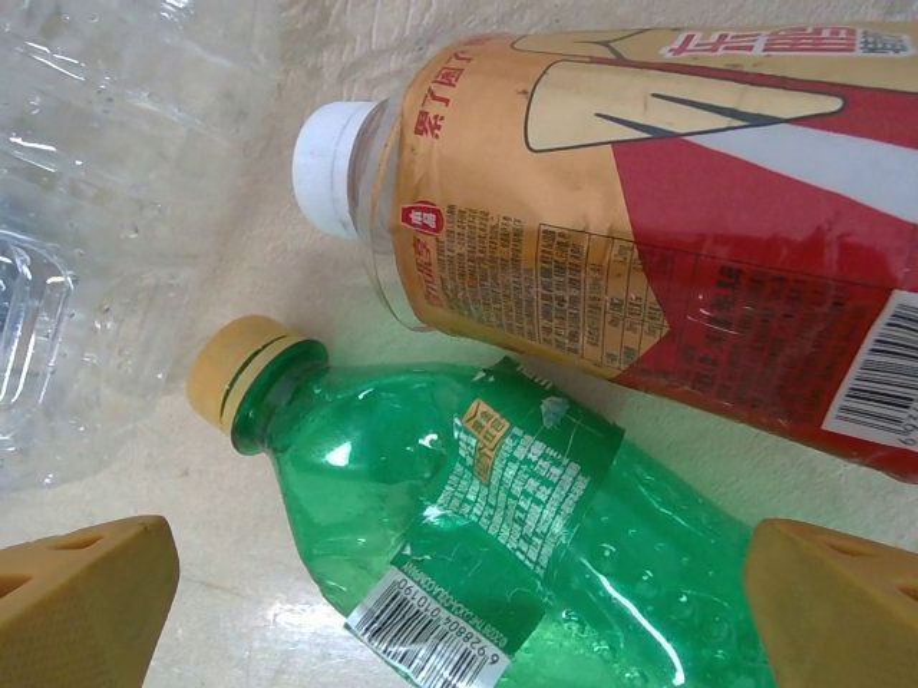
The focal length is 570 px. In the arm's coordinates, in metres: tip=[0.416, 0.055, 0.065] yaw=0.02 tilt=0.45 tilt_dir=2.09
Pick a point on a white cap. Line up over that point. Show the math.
White cap: at (326, 142)
Spot straight below the gripper: (481, 505)
Offset right in the picture ≈ -0.032 m
Offset up in the picture ≈ 0.073 m
Picture right, in the arm's axes = (cos(yaw), sin(yaw)) = (cos(0.02), sin(0.02)) = (1.000, 0.020)
Picture up, in the arm's axes = (-sin(yaw), cos(yaw)) = (-0.020, 1.000)
Move = offset right × picture right + offset up × picture up = -0.032 × (1.000, 0.020) + 0.073 × (-0.020, 1.000) = (-0.033, 0.072) m
Target = tip + move = (0.416, 0.055) + (-0.033, 0.072) = (0.383, 0.127) m
Length of the move = √((-0.033)² + 0.072²) = 0.079 m
Lined up before moving (within 0.02 m)? 0.079 ≥ 0.02, so no
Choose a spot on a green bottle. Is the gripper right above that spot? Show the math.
Green bottle: at (485, 529)
Spot straight below the gripper: (481, 505)
Offset right in the picture ≈ 0.001 m
Offset up in the picture ≈ -0.004 m
Picture right, in the arm's axes = (cos(yaw), sin(yaw)) = (cos(0.02), sin(0.02)) = (1.000, 0.020)
Picture up, in the arm's axes = (-sin(yaw), cos(yaw)) = (-0.020, 1.000)
Move = offset right × picture right + offset up × picture up = 0.001 × (1.000, 0.020) + (-0.004) × (-0.020, 1.000) = (0.001, -0.004) m
Target = tip + move = (0.416, 0.055) + (0.001, -0.004) = (0.417, 0.051) m
Length of the move = √(0.001² + (-0.004)²) = 0.004 m
Lined up (within 0.02 m)? 0.004 < 0.02, so yes
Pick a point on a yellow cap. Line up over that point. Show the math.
Yellow cap: at (250, 343)
Spot straight below the gripper: (481, 505)
Offset right in the picture ≈ -0.054 m
Offset up in the picture ≈ 0.031 m
Picture right, in the arm's axes = (cos(yaw), sin(yaw)) = (cos(0.02), sin(0.02)) = (1.000, 0.020)
Picture up, in the arm's axes = (-sin(yaw), cos(yaw)) = (-0.020, 1.000)
Move = offset right × picture right + offset up × picture up = -0.054 × (1.000, 0.020) + 0.031 × (-0.020, 1.000) = (-0.055, 0.030) m
Target = tip + move = (0.416, 0.055) + (-0.055, 0.030) = (0.361, 0.085) m
Length of the move = √((-0.055)² + 0.030²) = 0.063 m
Lined up before moving (within 0.02 m)? 0.063 ≥ 0.02, so no
